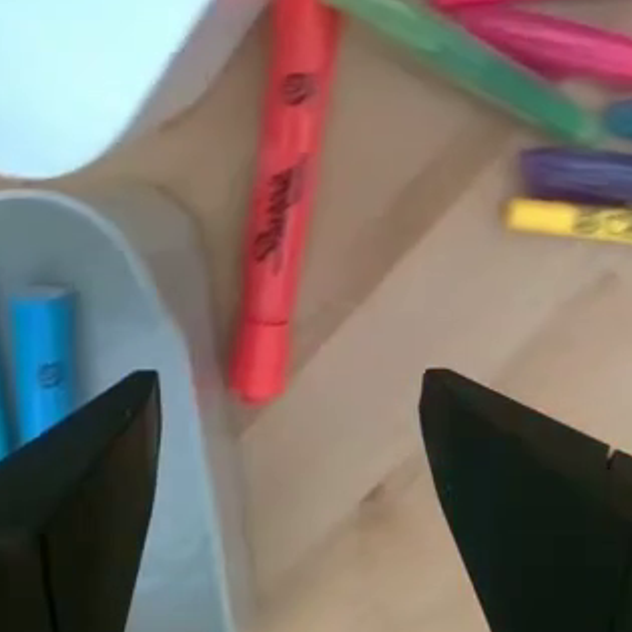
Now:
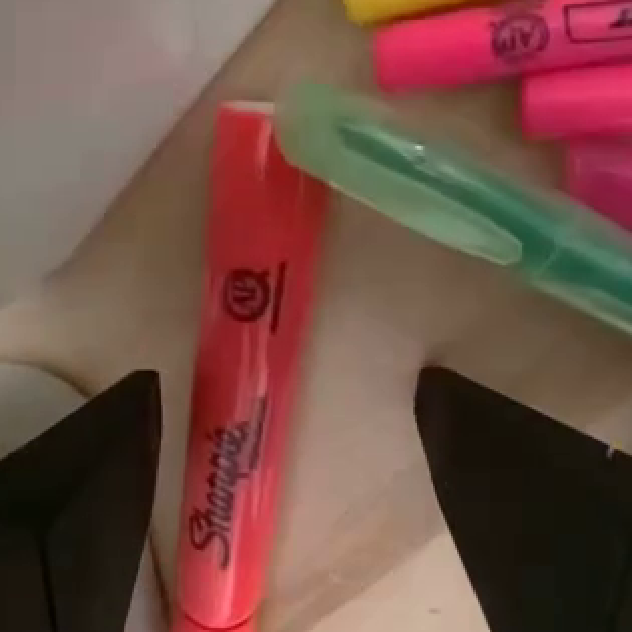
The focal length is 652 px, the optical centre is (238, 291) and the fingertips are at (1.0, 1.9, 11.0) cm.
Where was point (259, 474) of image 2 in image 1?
[298, 206]
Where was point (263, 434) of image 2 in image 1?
[303, 179]
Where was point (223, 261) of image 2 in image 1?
[283, 72]
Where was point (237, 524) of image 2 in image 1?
[286, 240]
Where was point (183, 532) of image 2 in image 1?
[250, 256]
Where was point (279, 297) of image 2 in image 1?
[312, 91]
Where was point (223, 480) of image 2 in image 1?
[278, 209]
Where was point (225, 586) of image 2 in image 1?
[277, 289]
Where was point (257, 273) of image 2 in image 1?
[302, 75]
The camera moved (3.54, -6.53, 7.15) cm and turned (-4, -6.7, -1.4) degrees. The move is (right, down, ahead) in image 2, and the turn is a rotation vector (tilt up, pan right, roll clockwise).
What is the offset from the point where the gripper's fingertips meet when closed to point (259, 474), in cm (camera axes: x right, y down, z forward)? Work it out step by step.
Same point in image 1: (298, 206)
Lens distortion: small
With the camera's turn undone = (298, 206) rotated by (4, 6.7, 1.4) degrees = (380, 160)
Disparity in y = 160 - 474 = -314 px
Pixels from centre = 160 - 291 = -131 px
Depth = (focal length * move down - pixels from centre * move ahead) / disparity = (652 * (-6.53) - (-131) * 7.15) / (-314) = (-4257.56 - (-936.65)) / (-314) = -3320.91 / (-314) = 10.6 cm
Right of the camera = (x - centre x) * depth / focal length = (259 - 238) * 10.6 / 652 = 0.3 cm
Down from the camera = (y - centre y) * depth / focal length = (474 - 291) * 10.6 / 652 = 3.0 cm
From the fingertips = (right, down, depth) - fingertips = (0.3, 3.0, 10.6) - (1.0, 1.9, 11.0) = (-0.7, 1.1, -0.4) cm
Would the fingertips close on that exact spot? yes
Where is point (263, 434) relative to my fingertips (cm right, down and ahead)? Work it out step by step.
Same point in image 1: (303, 179)
Lens distortion: small
With the camera's turn undone = (303, 179) rotated by (4, 6.7, 1.4) degrees = (386, 131)
Disparity in y = 131 - 434 = -303 px
Pixels from centre = 131 - 291 = -160 px
Depth = (focal length * move down - pixels from centre * move ahead) / disparity = (652 * (-6.53) - (-160) * 7.15) / (-303) = (-4257.56 - (-1144)) / (-303) = -3113.56 / (-303) = 10.3 cm
Right of the camera = (x - centre x) * depth / focal length = (263 - 238) * 10.3 / 652 = 0.4 cm
Down from the camera = (y - centre y) * depth / focal length = (434 - 291) * 10.3 / 652 = 2.3 cm
From the fingertips = (right, down, depth) - fingertips = (0.4, 2.3, 10.3) - (1.0, 1.9, 11.0) = (-0.6, 0.4, -0.7) cm
Would the fingertips close on that exact spot? yes
